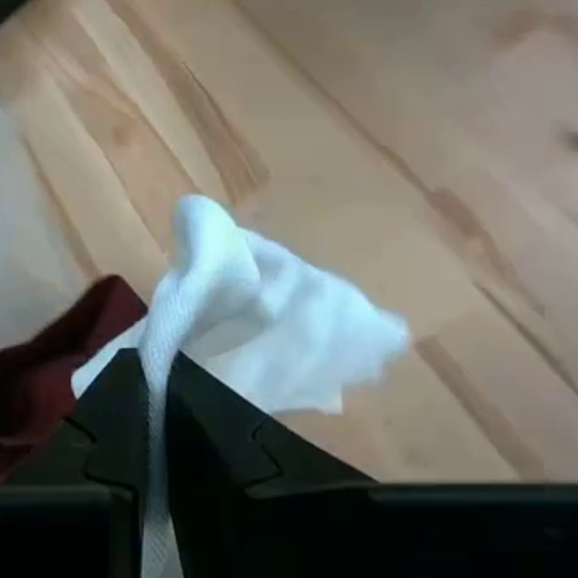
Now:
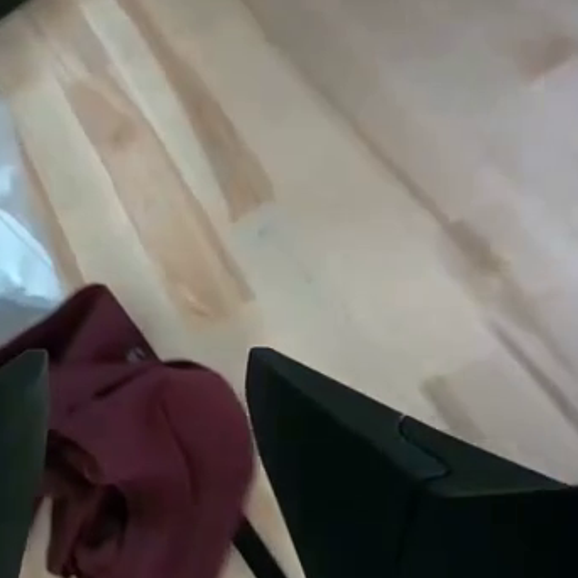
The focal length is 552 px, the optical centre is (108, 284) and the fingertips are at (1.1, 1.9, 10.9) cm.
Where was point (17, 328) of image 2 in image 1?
[42, 322]
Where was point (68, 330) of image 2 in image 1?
[89, 321]
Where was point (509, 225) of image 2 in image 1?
[487, 191]
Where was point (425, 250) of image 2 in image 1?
[410, 220]
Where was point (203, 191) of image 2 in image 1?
[203, 180]
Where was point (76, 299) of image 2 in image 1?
[94, 291]
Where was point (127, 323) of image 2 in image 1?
[141, 308]
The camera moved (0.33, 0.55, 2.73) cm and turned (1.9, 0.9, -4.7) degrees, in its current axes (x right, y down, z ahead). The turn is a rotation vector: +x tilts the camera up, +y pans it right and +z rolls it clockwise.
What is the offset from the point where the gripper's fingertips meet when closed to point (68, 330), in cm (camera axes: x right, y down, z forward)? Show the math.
In image 1: (89, 321)
Lens distortion: small
Without the rotation = (89, 321) rotated by (-1.9, -0.9, 4.7) degrees = (77, 337)
Disparity in x = 77 − 68 = 9 px, too small to triangulate
Estimated depth ≈ 30.8 cm
Right of the camera = (x − centre x) × depth ÷ focal length = (68 − 108) × 30.8 ÷ 552 = -2.2 cm
Down from the camera = (y − centre y) × depth ÷ focal length = (330 − 284) × 30.8 ÷ 552 = 2.6 cm
Offset = (right, down, depth) − fingertips = (-2.2, 2.6, 30.8) − (1.1, 1.9, 10.9) = (-3.3, 0.7, 19.9) cm
Between the fingers? no
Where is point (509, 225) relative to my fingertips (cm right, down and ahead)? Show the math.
In image 1: (487, 191)
Lens distortion: small
Without the rotation = (487, 191) rotated by (-1.9, -0.9, 4.7) degrees = (478, 241)
Disparity in x = 478 − 509 = -31 px
Pixels from centre = 478 − 108 = 370 px
Depth = (focal length × move right − pixels from centre × move ahead) ÷ disparity = (552 × 0.33 − 370 × 2.73) ÷ (-31) = (182.16 − 1010.1) ÷ (-31) = -827.94 ÷ (-31) = 26.7 cm
Right of the camera ≈ 19.7 cm
Down from the camera ≈ -2.9 cm
Offset = (right, down, depth) − fingertips = (19.7, -2.9, 26.7) − (1.1, 1.9, 10.9) = (18.6, -4.8, 15.8) cm
Between the fingers? no
